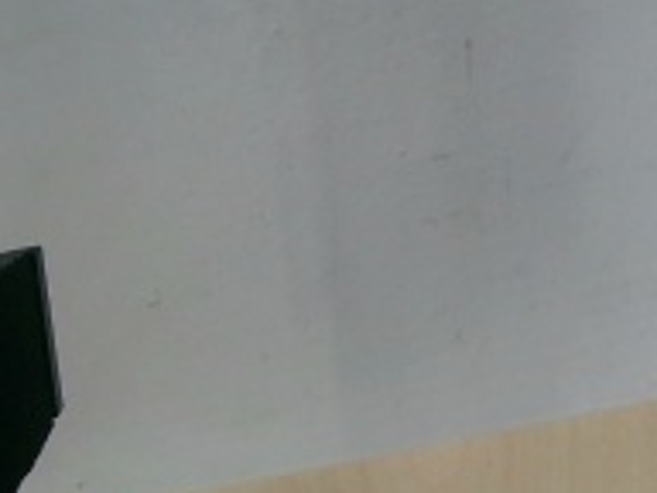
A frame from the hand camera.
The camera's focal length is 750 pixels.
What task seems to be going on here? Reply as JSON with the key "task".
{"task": "unclear"}
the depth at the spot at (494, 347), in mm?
Approx. 340 mm.
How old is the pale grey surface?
I can't tell its age from the photo.
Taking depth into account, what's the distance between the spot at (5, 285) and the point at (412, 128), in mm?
Approx. 221 mm.
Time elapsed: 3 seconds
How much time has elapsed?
3 seconds have elapsed.
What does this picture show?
It shows a scuffed, pale grey surface with a light wood-coloured surface along the bottom right and a black object at the left edge.
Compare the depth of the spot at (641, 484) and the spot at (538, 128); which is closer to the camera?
The spot at (538, 128).
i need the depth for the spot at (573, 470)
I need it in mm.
Approx. 400 mm.
